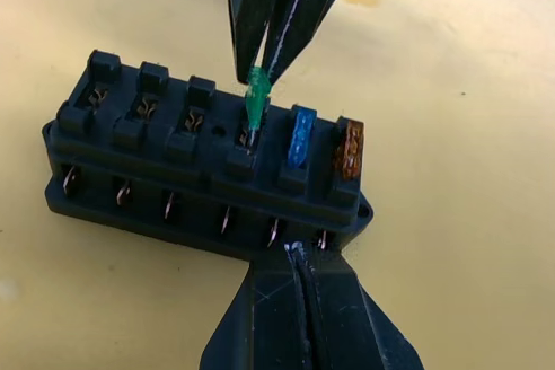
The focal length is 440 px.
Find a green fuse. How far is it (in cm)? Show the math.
Position in the image: (256, 96)
Opposite edges: (250, 132), (262, 69)
Size in the image = sqrt((262 - 250)**2 + (132 - 69)**2) = 64 px
Physical size ~ 1.8 cm
Depth = focal length * physical size / size in the image = 440 * 1.8 / 64 = 12.4 cm
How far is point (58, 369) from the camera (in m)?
0.12
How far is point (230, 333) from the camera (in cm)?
6.9
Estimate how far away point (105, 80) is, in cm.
13.6
